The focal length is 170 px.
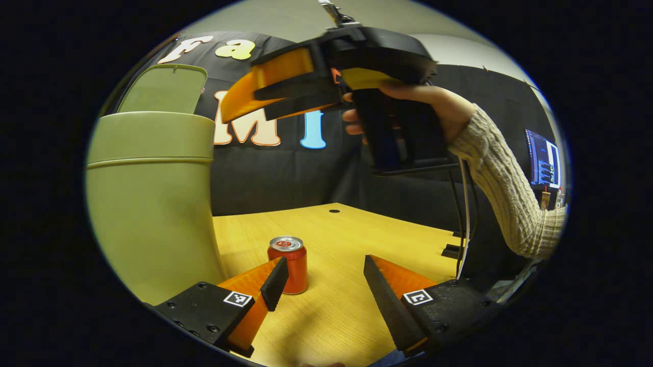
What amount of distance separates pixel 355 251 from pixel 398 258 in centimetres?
11.3

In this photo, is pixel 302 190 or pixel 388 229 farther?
pixel 302 190

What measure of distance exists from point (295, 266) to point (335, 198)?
80.2cm

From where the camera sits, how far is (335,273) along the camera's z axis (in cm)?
28.9

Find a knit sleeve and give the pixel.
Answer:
(510,193)

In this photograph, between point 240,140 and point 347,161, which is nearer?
point 240,140

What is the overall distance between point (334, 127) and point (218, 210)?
0.795 m

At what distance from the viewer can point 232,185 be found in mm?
610

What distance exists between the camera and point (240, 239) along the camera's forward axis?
0.418m

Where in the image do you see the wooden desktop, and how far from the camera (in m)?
(356,230), 0.542 m

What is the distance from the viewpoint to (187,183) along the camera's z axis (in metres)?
0.093

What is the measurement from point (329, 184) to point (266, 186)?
1.232 feet

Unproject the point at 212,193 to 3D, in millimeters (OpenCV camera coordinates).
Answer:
(-466, 26, 560)

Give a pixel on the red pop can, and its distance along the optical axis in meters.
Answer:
(292, 263), 0.196 meters

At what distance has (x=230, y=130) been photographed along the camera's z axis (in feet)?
1.816

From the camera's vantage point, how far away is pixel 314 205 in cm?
90.6

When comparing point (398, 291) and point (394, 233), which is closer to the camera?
point (398, 291)

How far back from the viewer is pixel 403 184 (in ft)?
2.785

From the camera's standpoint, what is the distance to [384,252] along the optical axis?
0.369m

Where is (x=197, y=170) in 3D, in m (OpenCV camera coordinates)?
(-0.102, -0.016, 0.101)
